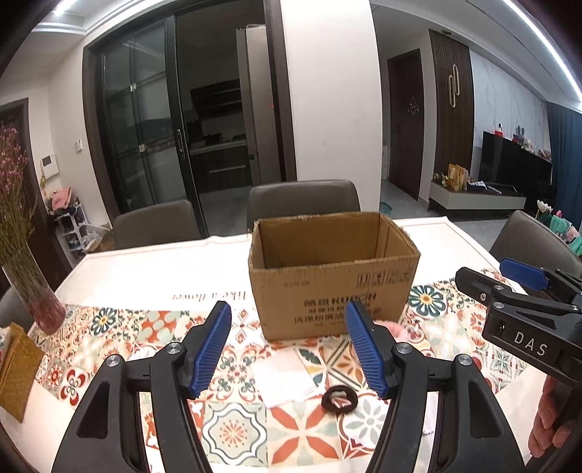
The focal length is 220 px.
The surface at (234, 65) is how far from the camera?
2.37 m
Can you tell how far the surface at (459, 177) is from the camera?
1.79 m
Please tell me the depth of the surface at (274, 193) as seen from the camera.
0.69 m
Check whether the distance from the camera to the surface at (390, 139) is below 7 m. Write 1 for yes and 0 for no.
1
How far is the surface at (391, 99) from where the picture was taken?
2.64 m
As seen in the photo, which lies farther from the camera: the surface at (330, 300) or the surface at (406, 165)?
The surface at (406, 165)
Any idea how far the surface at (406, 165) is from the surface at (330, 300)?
3.17 m
